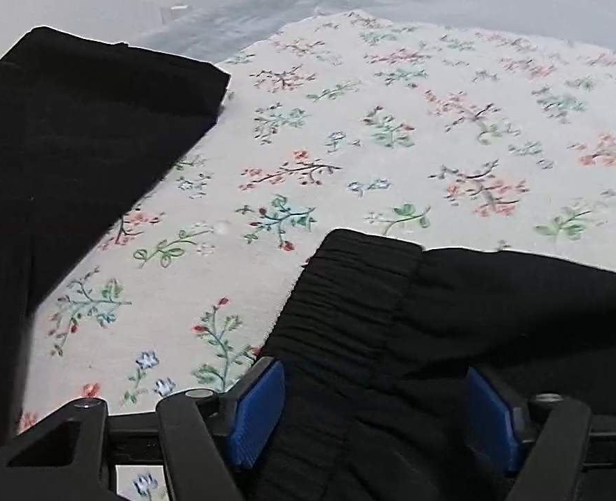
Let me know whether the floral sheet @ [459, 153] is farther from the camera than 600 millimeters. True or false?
False.
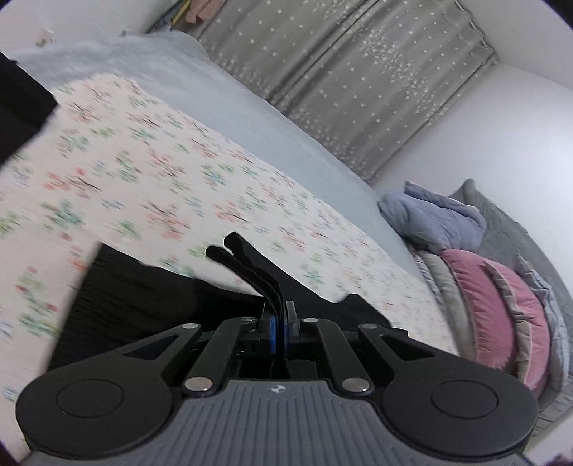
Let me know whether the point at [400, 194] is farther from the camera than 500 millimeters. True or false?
True.
